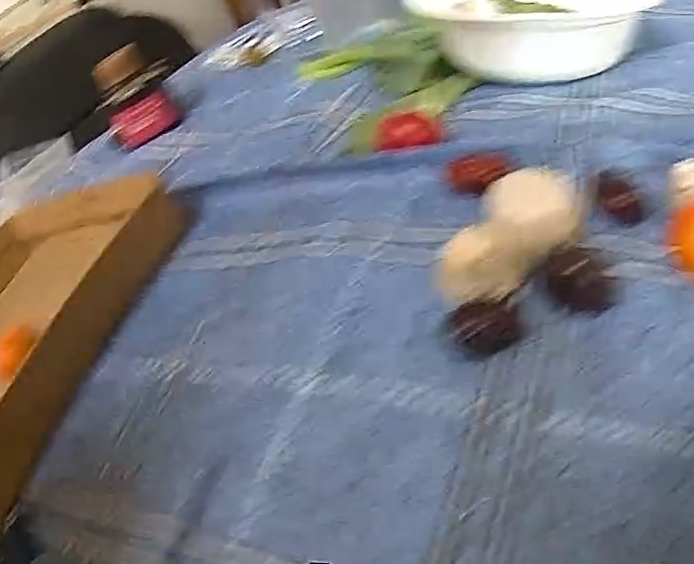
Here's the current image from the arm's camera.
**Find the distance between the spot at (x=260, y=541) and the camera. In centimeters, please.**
18.1 centimeters.

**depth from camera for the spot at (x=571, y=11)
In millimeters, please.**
352 millimeters.

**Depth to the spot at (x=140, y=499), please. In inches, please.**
8.5 inches.

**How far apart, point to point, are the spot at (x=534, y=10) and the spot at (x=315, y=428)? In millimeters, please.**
301 millimeters.

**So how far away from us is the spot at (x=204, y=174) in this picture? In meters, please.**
0.404 meters.

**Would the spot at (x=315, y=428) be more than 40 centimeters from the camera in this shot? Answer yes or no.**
No.

